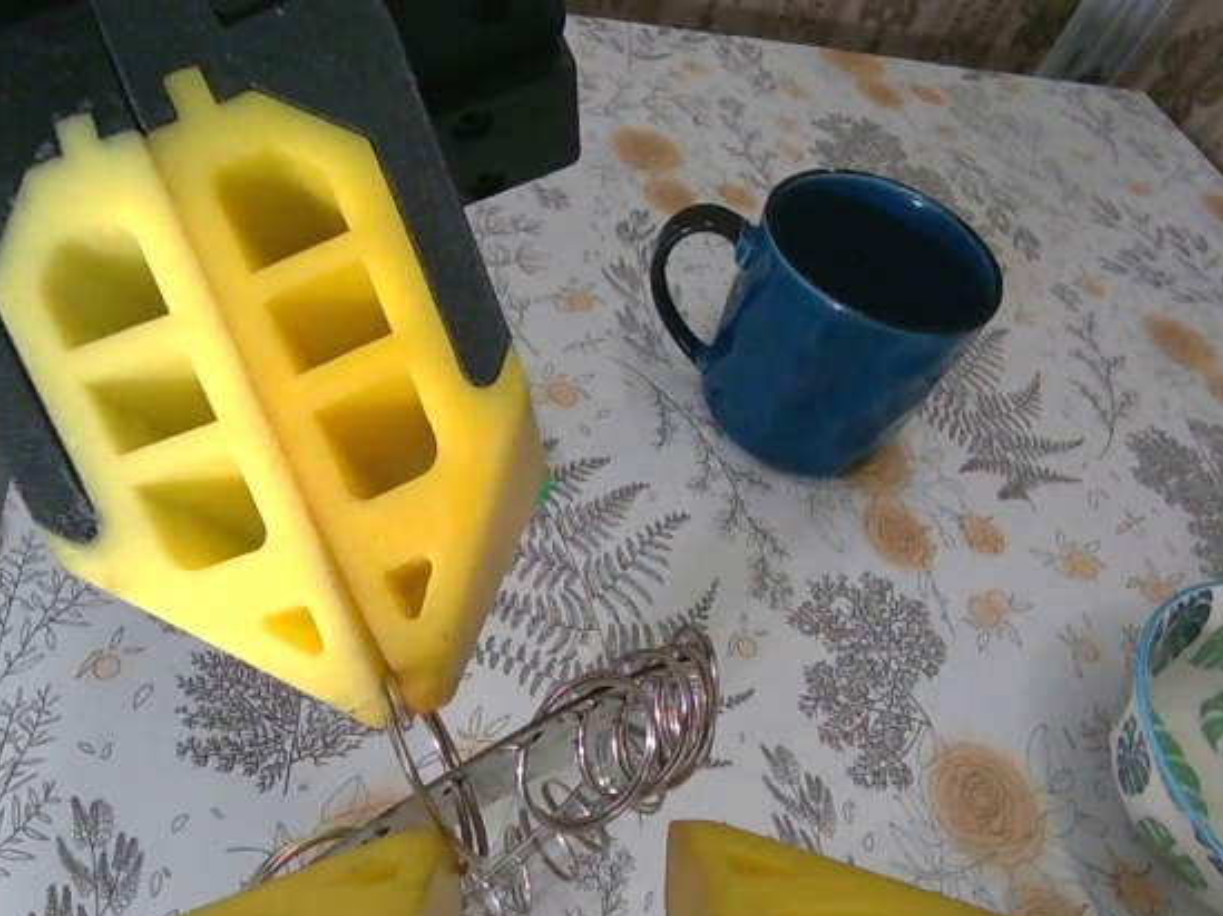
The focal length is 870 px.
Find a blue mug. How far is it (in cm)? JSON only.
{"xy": [838, 310], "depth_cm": 28.0}
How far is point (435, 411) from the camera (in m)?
0.09
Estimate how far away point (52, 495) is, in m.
0.09
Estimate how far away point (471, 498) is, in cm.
8.8
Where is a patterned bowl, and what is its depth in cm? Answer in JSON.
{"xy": [1199, 736], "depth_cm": 30.3}
